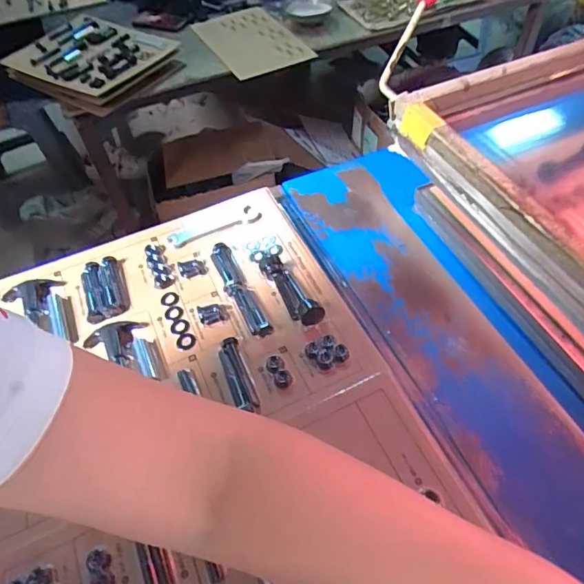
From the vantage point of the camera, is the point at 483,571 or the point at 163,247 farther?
the point at 163,247

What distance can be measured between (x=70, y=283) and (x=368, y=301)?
35.2 centimetres

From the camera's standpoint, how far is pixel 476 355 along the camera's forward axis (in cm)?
51.3

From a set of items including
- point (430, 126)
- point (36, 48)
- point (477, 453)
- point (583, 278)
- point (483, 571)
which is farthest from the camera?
point (36, 48)

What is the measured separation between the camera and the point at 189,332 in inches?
20.35

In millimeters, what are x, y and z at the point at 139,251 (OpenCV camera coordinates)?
(-188, -50, 591)

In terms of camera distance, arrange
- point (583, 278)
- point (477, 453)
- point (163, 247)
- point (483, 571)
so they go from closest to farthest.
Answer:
point (483, 571) < point (583, 278) < point (477, 453) < point (163, 247)

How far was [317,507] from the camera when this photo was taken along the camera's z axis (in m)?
0.26

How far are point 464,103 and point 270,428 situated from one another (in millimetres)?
482

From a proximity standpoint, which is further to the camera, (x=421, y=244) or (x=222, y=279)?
(x=421, y=244)

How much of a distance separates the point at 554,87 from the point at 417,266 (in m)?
0.31

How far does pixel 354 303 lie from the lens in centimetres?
54.9

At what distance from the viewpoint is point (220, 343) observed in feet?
1.61

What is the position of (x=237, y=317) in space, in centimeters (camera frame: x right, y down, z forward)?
(-5.9, 2.7, 51.8)

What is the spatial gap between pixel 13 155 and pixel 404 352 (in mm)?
2373

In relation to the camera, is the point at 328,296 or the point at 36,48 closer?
the point at 328,296

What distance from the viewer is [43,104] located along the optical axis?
6.960 feet

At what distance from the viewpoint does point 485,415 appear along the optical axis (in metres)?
0.46

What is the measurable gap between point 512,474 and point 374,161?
17.73 inches

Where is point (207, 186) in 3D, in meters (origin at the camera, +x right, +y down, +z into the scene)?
(-0.304, -0.381, 1.729)

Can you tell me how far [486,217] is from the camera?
47.6cm

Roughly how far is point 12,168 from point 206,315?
231.3 cm

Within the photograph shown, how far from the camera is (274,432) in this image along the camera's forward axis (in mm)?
282
